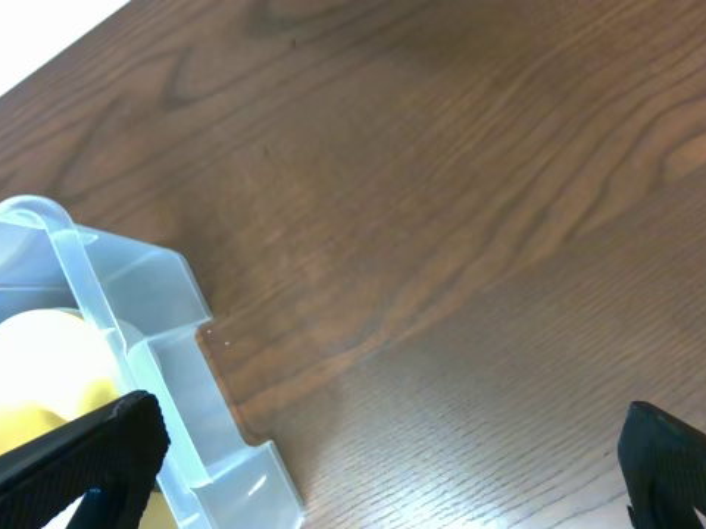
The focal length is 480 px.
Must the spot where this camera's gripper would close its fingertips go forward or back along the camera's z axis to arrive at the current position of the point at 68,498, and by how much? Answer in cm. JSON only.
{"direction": "back", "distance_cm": 3.0}

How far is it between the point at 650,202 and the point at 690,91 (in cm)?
7.9

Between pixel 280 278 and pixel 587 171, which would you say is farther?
pixel 280 278

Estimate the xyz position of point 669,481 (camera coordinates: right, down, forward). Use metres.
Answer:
(0.057, 0.039, 0.081)

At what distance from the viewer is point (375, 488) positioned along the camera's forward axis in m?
0.347

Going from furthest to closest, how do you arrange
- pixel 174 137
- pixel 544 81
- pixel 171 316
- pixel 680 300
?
1. pixel 174 137
2. pixel 171 316
3. pixel 544 81
4. pixel 680 300

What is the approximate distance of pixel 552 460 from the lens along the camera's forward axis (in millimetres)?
320

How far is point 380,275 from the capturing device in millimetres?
350

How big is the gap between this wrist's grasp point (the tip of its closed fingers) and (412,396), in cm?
25.8

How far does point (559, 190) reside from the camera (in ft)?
1.060

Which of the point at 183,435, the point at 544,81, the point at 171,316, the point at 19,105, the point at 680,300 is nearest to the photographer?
the point at 183,435

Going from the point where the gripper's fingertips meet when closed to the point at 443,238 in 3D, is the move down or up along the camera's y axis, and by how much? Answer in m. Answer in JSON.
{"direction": "up", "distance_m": 0.053}

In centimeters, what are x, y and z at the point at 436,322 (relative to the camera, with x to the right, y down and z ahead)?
(6.0, 4.2, 34.0)

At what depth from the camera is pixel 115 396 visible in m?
0.324

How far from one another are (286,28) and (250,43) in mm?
30

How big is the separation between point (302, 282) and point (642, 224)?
0.800 feet

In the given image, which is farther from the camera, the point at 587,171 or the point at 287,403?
the point at 287,403

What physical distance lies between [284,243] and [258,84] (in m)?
0.126

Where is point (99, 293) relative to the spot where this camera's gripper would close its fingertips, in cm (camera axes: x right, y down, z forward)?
(-13.5, -2.0, 15.6)

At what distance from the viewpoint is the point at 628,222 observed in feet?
1.025

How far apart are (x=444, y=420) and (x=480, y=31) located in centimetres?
28.2

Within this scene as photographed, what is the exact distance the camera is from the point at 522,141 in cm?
32.9

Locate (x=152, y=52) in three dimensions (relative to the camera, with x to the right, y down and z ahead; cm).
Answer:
(-16.2, -17.3, 39.6)

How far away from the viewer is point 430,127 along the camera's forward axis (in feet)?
1.130

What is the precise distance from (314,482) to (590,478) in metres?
0.197

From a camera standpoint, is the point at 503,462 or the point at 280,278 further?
the point at 280,278

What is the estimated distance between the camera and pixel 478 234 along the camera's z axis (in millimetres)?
335
